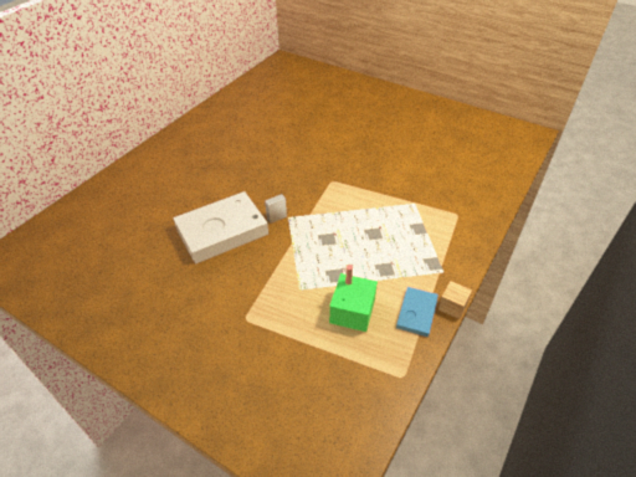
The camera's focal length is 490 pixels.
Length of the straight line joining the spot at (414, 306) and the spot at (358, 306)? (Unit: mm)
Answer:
122 millimetres
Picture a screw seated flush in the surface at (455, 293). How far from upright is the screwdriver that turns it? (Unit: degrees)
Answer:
1°
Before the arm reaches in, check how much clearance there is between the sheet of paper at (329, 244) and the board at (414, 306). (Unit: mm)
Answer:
33 millimetres
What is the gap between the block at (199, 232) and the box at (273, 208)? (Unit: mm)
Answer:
17 millimetres
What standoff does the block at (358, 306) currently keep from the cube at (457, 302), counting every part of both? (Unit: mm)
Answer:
121 millimetres
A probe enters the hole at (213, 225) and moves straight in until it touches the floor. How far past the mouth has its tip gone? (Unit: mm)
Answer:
6 millimetres
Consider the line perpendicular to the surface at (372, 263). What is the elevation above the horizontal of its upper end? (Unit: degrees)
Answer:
90°
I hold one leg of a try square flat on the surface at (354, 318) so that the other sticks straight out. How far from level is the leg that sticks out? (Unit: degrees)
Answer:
1°
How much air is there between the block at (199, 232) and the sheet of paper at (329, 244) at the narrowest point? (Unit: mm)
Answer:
49 millimetres
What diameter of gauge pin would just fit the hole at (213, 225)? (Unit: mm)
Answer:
49 millimetres
